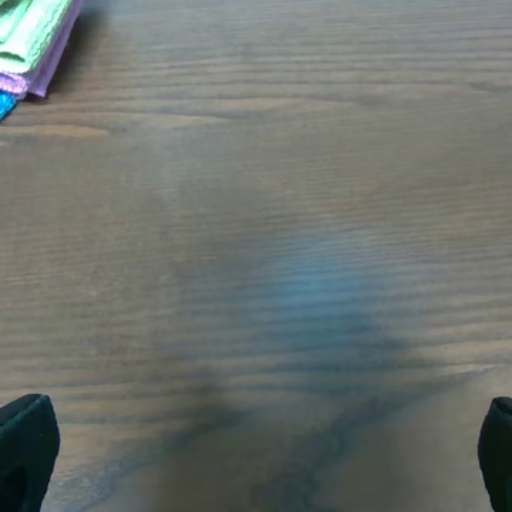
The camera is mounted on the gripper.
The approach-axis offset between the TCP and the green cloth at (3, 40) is 21.2 centimetres.
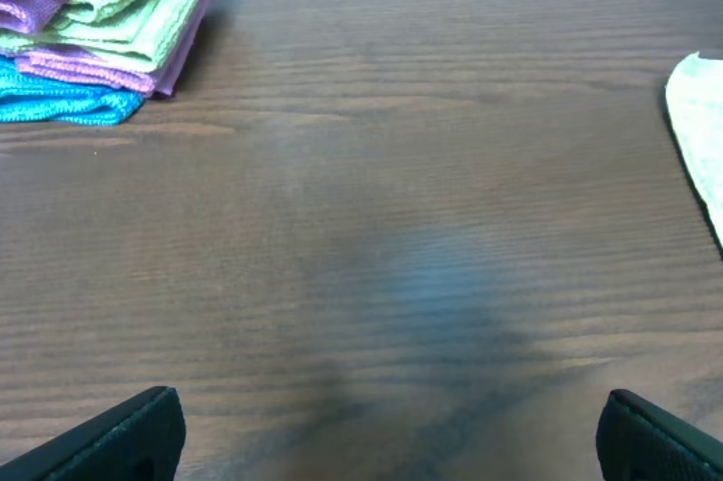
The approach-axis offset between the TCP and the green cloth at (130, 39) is 21.2 centimetres.
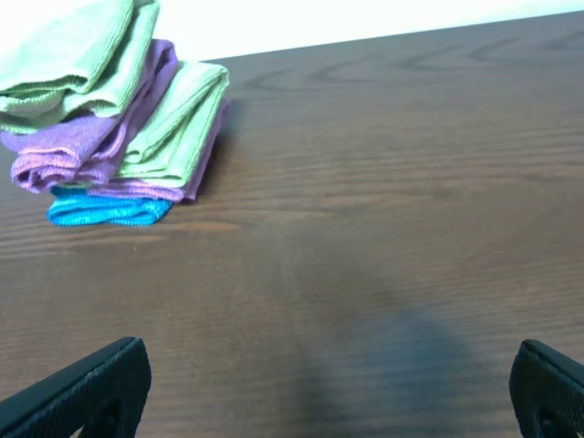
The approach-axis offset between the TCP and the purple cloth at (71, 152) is 18.7 centimetres.
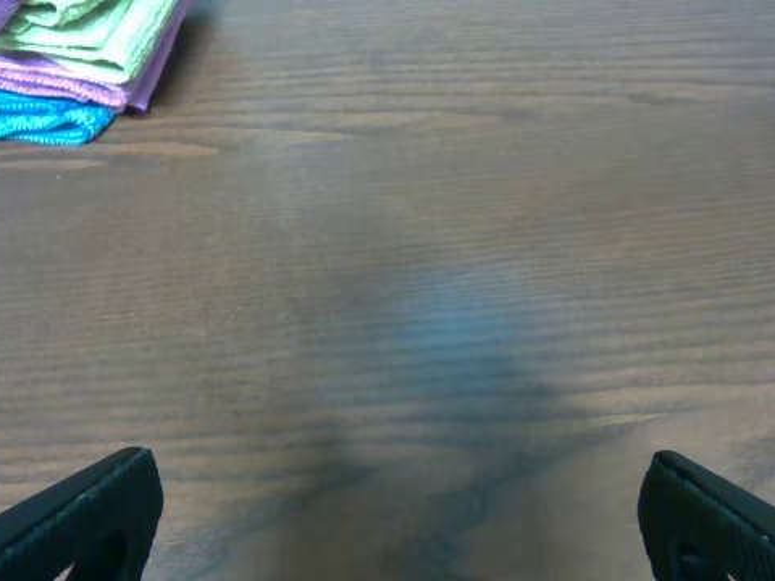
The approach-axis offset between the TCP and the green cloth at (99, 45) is 21.2 centimetres.
